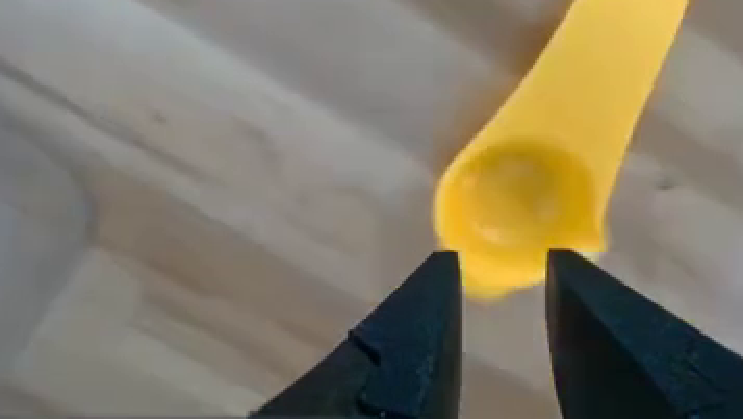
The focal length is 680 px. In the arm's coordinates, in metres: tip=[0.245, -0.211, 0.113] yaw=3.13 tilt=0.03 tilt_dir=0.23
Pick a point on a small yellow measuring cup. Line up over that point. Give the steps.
Small yellow measuring cup: at (531, 174)
Spot straight below the gripper: (488, 86)
Gap right in the image ~ 0.013 m
Gap up in the image ~ -0.024 m
Image right, in the arm's axes = (cos(yaw), sin(yaw)) = (cos(3.13), sin(3.13)) = (-1.000, 0.012)
Image up, in the arm's axes = (-sin(yaw), cos(yaw)) = (-0.012, -1.000)
Move = gap right * image right + gap up * image up = 0.013 * (-1.000, 0.012) + (-0.024) * (-0.012, -1.000) = (-0.013, 0.024) m
New position = tip + move = (0.245, -0.211) + (-0.013, 0.024) = (0.232, -0.187) m
Length of the move = sqrt((-0.013)**2 + 0.024**2) = 0.027 m
Lined up before the move (within 0.02 m)? 0.027 >= 0.02, so no
